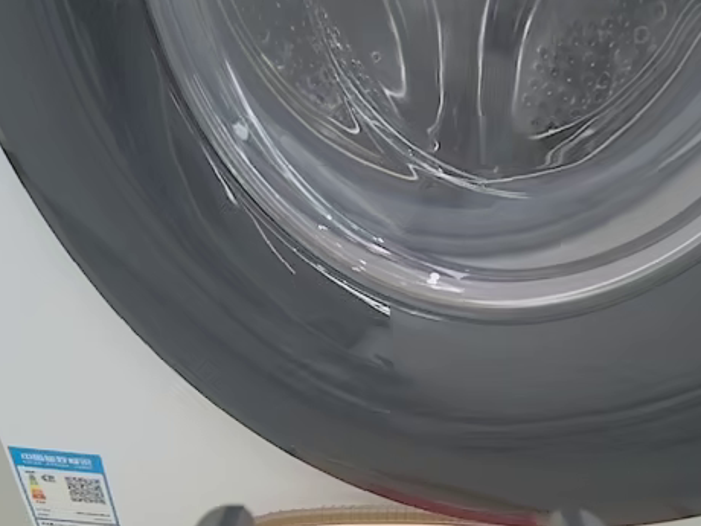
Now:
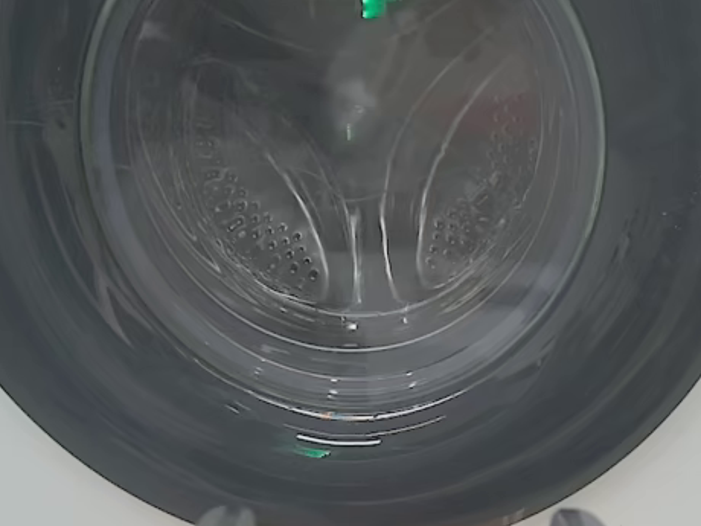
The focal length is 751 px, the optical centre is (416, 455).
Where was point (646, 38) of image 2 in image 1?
out of view
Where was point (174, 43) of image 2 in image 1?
out of view
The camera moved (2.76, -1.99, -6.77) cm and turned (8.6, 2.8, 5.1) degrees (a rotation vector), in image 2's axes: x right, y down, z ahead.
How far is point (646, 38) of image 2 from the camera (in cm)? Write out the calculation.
Match in image 1: out of view, so can't triangulate
Estimated depth ≈ 38.7 cm
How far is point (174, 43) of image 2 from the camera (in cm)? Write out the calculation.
Match in image 1: out of view, so can't triangulate
Estimated depth ≈ 42.5 cm
